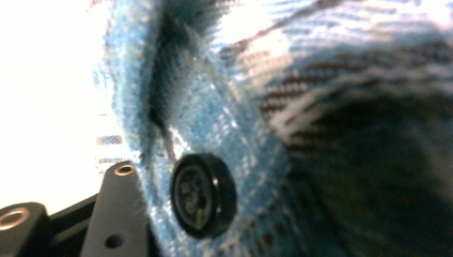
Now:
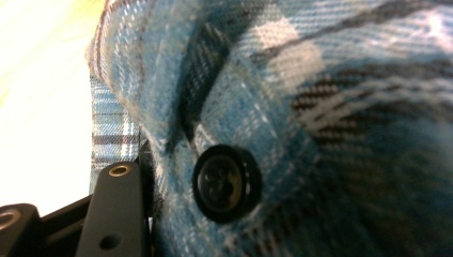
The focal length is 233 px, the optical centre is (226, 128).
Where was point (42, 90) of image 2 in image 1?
out of view
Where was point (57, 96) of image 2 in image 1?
out of view
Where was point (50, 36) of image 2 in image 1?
out of view
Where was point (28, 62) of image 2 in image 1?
out of view
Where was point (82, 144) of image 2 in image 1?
out of view
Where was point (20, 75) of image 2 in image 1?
out of view
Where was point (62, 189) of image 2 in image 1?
out of view
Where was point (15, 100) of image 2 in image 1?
out of view
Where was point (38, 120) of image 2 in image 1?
out of view
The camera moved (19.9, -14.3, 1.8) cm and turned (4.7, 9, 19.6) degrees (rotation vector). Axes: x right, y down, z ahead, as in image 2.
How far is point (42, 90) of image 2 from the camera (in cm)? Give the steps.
In image 1: out of view, so can't triangulate
Depth ≈ 14.5 cm
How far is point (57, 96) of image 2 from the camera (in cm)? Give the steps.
In image 1: out of view, so can't triangulate
Depth ≈ 14.4 cm
